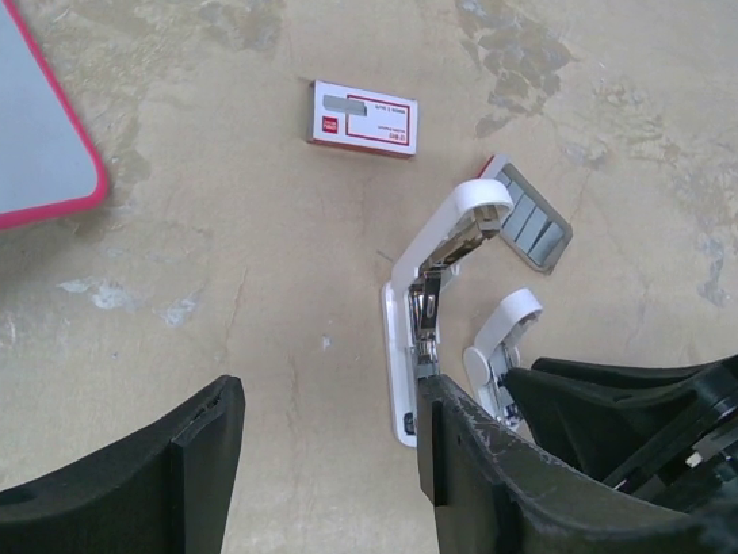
how far away is the red-and-white box near <364, 118> from the camera in this shot
Roughly is fine.
Answer:
Approximately 36 centimeters
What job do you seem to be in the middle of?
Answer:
Possibly loading staples into a stapler
Guess how far the surface at <8, 2> is from the lens. Roughly is fine.
Answer:
Approximately 30 centimeters
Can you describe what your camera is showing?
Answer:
Two open white staplers, a red-and-white box and an open box of staples lie on a worn beige surface, with black gripper fingers at the bottom and part of a pink-edged board at the top left.
Tell me which of the surface at <377, 492> and the surface at <545, 137> is more distant from the lens.
Answer:
The surface at <545, 137>
At what distance from the camera does the surface at <649, 80> appear? Roughly is fine.
Answer:
Approximately 48 centimeters
